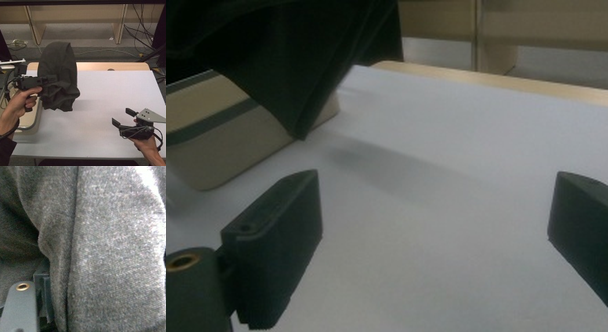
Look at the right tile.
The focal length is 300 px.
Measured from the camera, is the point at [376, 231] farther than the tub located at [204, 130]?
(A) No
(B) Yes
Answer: (A) No
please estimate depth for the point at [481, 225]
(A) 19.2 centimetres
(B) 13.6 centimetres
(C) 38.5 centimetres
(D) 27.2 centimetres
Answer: (D) 27.2 centimetres
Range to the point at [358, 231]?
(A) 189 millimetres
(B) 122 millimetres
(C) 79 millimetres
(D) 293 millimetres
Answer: (D) 293 millimetres
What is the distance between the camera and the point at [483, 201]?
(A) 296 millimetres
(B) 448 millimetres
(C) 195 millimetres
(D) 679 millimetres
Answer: (A) 296 millimetres
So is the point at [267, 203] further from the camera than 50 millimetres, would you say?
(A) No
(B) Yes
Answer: (B) Yes
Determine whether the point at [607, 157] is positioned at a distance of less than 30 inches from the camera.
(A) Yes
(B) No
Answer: (A) Yes
